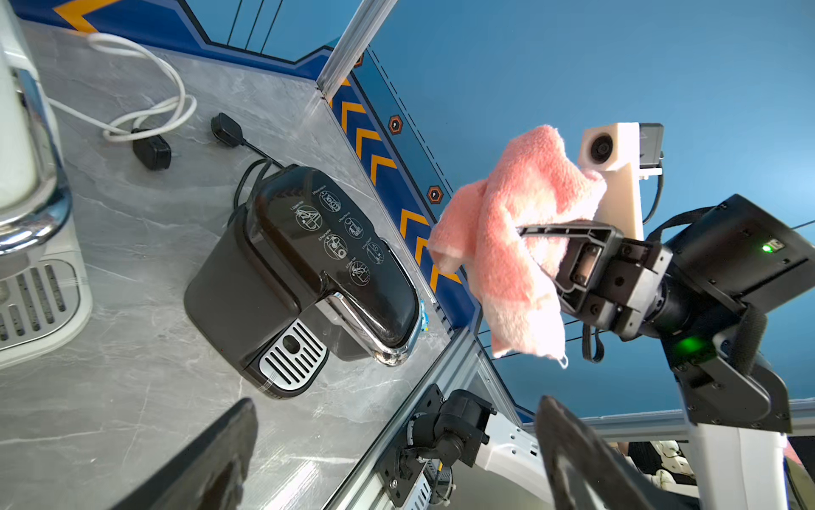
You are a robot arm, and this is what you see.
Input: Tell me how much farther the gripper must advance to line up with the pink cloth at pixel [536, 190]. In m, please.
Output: Roughly 0.12 metres.
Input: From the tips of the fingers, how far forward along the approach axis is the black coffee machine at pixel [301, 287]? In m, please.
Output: 0.14 metres from the fingertips.
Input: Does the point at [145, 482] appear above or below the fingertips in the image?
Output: The point at [145, 482] appears below the fingertips in the image.
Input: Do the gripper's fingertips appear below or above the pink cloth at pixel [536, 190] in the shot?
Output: In the shot, the gripper's fingertips are below the pink cloth at pixel [536, 190].
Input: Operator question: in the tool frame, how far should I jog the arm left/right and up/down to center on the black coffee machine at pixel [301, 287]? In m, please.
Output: Move the gripper 0.08 metres to the left and 0.05 metres down.
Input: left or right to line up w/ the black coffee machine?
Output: That's left.
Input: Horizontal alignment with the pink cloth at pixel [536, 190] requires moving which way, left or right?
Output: I'd say right.
